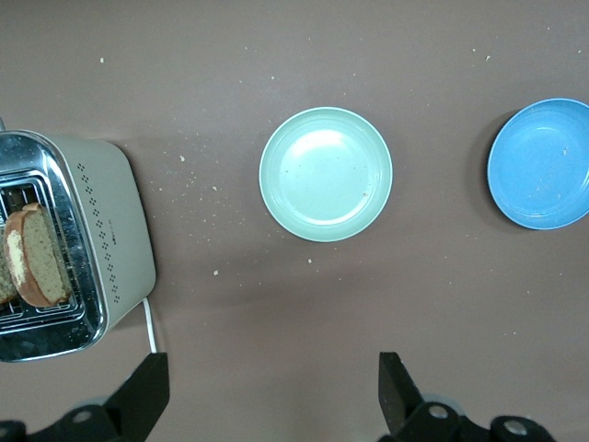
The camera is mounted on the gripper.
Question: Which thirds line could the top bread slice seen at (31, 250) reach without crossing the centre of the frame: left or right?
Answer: Left.

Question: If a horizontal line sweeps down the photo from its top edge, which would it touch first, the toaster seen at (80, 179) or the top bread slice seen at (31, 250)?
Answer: The toaster.

